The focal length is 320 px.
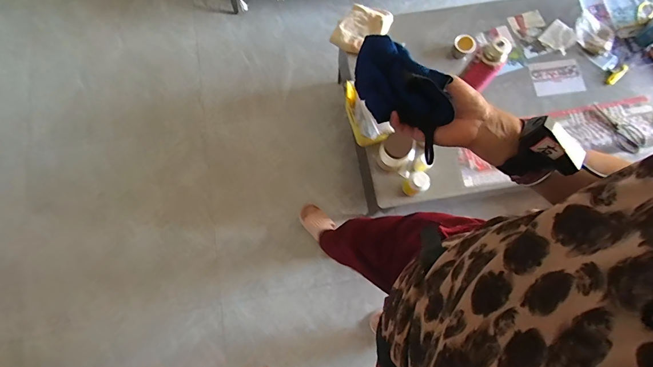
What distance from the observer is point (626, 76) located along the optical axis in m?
1.134

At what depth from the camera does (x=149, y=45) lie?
1.634 meters

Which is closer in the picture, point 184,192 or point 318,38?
point 184,192

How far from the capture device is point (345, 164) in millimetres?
1497

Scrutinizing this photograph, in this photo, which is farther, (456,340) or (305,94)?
(305,94)

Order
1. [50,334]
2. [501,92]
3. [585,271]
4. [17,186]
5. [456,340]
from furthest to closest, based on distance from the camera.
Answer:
[17,186]
[50,334]
[501,92]
[456,340]
[585,271]

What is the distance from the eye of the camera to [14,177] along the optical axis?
152.6 centimetres

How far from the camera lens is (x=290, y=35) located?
173.9cm

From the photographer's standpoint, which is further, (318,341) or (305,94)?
(305,94)

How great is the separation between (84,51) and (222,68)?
0.729 m

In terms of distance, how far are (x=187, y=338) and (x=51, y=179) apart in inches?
38.35

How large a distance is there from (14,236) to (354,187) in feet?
5.026

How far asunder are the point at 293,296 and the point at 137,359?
65.6 cm

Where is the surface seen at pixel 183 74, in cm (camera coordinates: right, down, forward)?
(-69.3, -52.9, 157.2)

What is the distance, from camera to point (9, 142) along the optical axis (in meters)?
1.561

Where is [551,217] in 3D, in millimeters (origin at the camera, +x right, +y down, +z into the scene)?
(179, 27, 257)

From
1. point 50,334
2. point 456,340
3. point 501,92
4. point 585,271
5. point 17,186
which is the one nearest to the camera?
point 585,271

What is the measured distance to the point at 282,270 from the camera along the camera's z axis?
1410 mm

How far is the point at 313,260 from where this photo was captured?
4.641ft

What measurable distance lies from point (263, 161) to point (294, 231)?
365 mm

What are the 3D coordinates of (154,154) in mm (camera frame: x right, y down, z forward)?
(-803, -134, 1508)

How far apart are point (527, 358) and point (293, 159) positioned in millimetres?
1380

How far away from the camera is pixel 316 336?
134.2 centimetres
